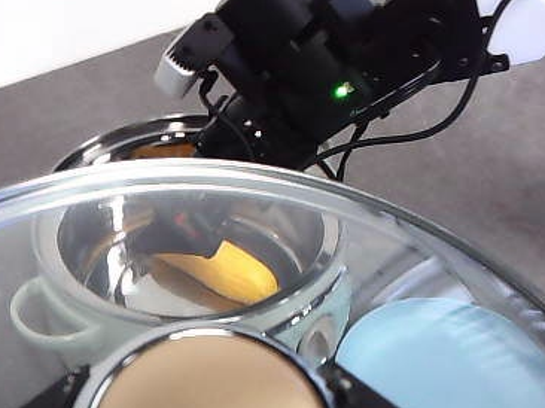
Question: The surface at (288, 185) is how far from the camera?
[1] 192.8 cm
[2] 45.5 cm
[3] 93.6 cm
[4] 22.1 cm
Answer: [4] 22.1 cm

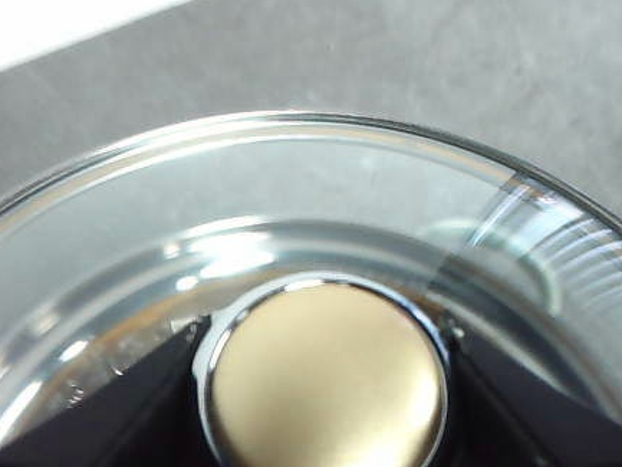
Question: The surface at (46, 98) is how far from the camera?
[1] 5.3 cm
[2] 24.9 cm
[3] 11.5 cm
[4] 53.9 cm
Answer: [4] 53.9 cm

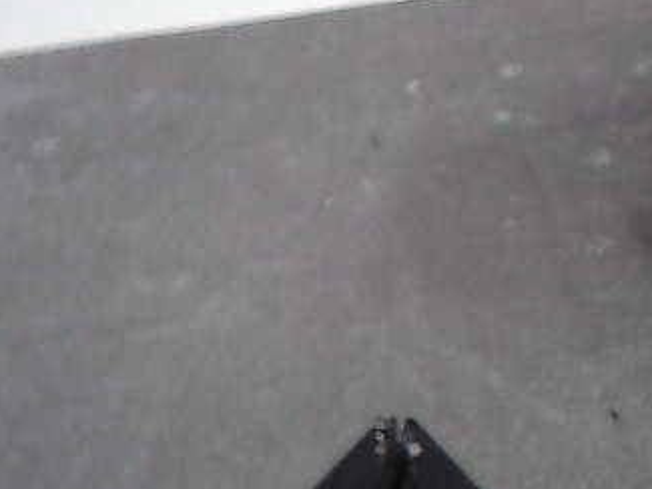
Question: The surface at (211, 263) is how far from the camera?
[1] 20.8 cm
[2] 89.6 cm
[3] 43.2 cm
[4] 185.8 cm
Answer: [3] 43.2 cm

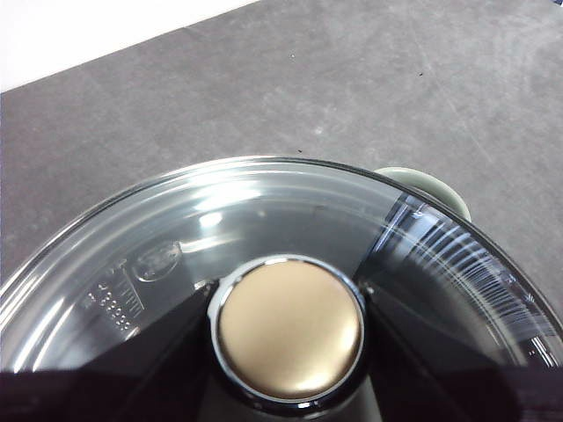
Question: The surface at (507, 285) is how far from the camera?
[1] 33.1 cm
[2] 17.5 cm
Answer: [2] 17.5 cm

